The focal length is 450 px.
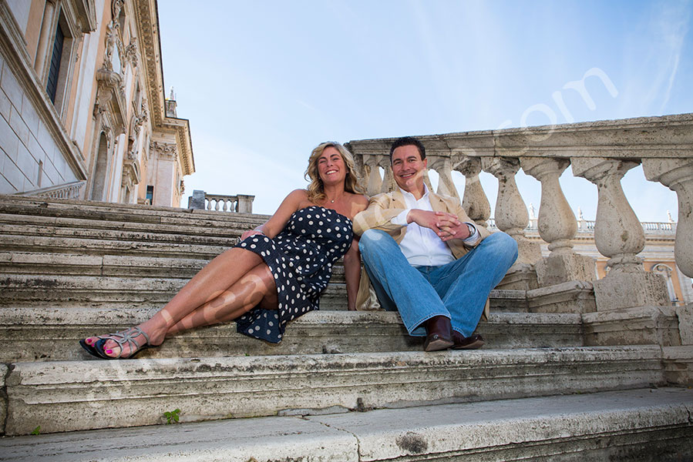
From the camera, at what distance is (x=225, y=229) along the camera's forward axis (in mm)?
4251

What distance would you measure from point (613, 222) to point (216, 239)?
278 cm

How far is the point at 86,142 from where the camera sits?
11.3 meters

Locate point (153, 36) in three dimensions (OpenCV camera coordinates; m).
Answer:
(-8.12, -8.20, 19.13)

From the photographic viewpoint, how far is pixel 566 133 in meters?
2.77

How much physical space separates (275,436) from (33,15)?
8.12m

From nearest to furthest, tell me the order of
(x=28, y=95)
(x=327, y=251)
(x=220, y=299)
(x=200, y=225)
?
(x=220, y=299) < (x=327, y=251) < (x=200, y=225) < (x=28, y=95)

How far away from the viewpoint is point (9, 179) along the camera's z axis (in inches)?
239

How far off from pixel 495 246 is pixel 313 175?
126 centimetres

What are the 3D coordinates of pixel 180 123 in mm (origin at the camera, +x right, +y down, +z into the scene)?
(-9208, -5973, 25226)

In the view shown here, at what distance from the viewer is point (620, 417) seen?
4.83ft

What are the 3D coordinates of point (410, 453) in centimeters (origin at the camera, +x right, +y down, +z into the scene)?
(17, 60, 122)

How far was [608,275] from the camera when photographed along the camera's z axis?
2540 mm

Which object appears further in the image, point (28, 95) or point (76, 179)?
point (76, 179)

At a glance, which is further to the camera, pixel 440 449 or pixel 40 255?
pixel 40 255

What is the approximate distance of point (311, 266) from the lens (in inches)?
91.7

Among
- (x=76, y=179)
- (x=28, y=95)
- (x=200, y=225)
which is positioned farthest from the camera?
(x=76, y=179)

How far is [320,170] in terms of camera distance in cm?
285

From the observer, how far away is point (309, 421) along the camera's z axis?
1.45 meters

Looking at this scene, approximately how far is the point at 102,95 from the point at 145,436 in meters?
13.1

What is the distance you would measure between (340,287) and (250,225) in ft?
6.70

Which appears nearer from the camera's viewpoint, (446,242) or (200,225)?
(446,242)

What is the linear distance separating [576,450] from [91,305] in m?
2.16
